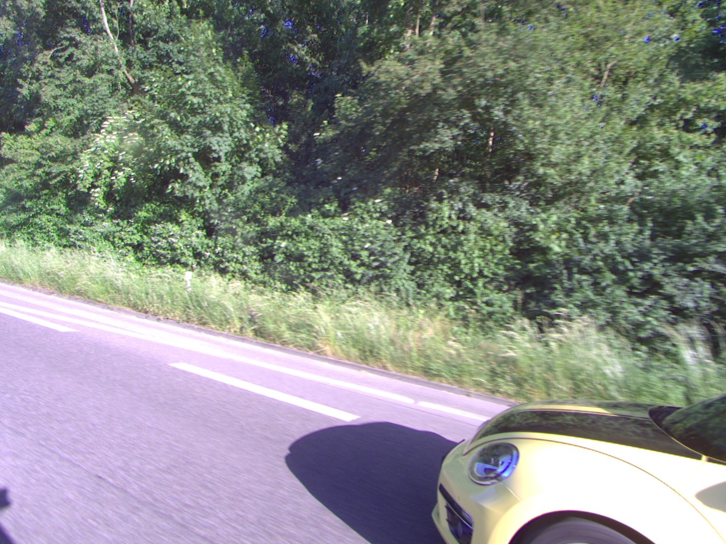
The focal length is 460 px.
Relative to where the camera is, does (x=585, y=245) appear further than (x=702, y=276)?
Yes

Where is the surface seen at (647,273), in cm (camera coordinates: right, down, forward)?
(537, 4, 910)

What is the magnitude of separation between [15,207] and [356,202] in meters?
18.4

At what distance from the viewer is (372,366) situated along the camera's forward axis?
28.2 feet

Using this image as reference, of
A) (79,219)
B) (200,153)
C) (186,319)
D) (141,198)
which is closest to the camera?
(186,319)

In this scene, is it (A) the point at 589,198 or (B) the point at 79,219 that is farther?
(B) the point at 79,219

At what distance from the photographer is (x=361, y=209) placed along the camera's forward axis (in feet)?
41.2

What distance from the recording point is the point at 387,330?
9184mm

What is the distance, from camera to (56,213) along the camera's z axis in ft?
65.4

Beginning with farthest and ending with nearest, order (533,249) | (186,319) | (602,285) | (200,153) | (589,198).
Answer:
(200,153) → (533,249) → (589,198) → (186,319) → (602,285)

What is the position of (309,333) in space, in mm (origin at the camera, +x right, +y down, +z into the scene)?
(-1115, 1230, 9359)

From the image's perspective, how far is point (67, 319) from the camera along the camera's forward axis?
9.18 m

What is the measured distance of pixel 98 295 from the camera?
12381mm

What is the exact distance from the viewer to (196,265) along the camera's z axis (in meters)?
14.4

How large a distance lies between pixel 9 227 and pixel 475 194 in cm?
2187

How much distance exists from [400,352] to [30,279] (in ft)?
42.6

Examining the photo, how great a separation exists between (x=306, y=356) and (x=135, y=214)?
10958 mm

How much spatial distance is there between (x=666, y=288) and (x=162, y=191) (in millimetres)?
15278

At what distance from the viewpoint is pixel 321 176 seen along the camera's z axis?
14.1m

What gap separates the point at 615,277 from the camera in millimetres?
9259

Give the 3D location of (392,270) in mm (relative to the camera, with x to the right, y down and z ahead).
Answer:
(712, -43, 11530)

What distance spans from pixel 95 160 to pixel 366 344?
12666mm

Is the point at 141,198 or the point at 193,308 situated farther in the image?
the point at 141,198
